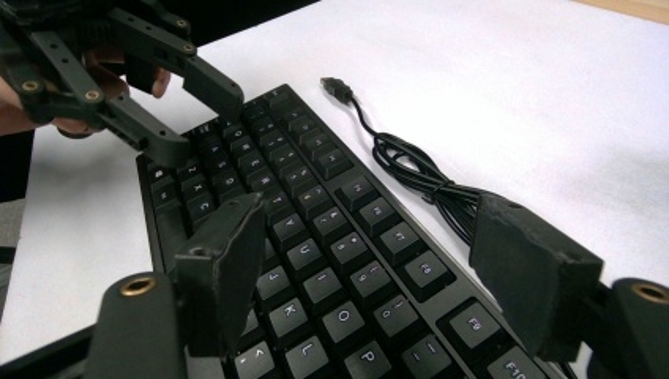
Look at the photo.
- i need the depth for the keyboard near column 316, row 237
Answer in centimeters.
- Around 17.4 centimeters
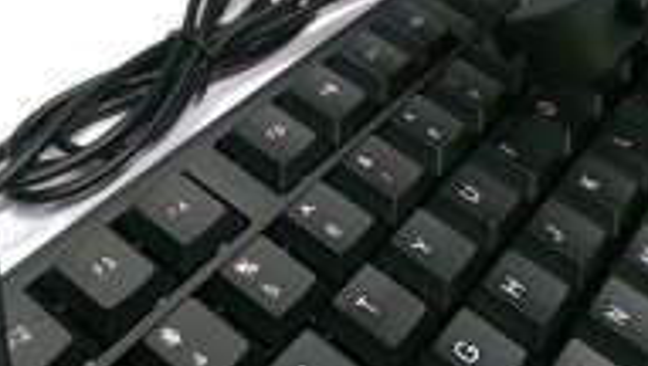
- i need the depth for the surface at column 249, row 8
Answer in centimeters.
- Around 21.2 centimeters
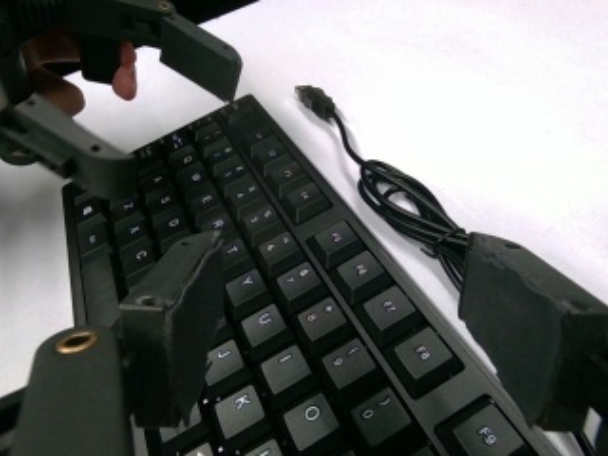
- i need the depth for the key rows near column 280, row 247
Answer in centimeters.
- Around 17.2 centimeters
